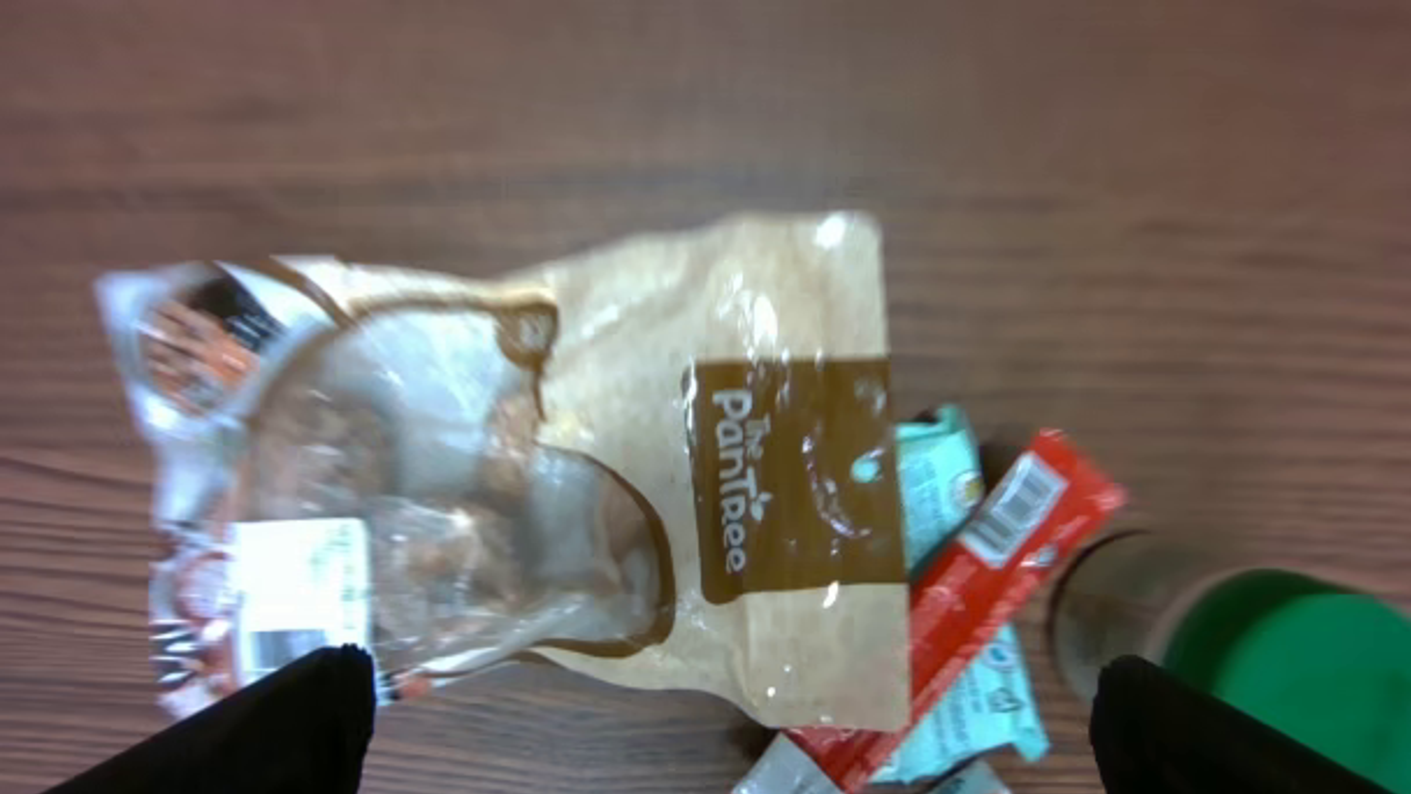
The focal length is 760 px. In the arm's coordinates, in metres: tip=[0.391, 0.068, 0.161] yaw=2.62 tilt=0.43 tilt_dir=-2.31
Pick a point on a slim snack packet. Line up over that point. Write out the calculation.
Slim snack packet: at (1054, 497)
Going straight down, the gripper lands at: (694, 531)
Gap right in the picture ≈ 0.107 m
Gap up in the picture ≈ 0.009 m
Picture right, in the arm's axes = (cos(yaw), sin(yaw)) = (cos(2.62), sin(2.62)) = (-0.867, 0.498)
Picture up, in the arm's axes = (-sin(yaw), cos(yaw)) = (-0.498, -0.867)
Move = gap right × picture right + gap up × picture up = 0.107 × (-0.867, 0.498) + 0.009 × (-0.498, -0.867) = (-0.097, 0.045) m
Target = tip + move = (0.391, 0.068) + (-0.097, 0.045) = (0.294, 0.113) m
Distance to move = √((-0.097)² + 0.045²) = 0.107 m
Lined up already (within 0.02 m)? 0.107 ≥ 0.02, so no
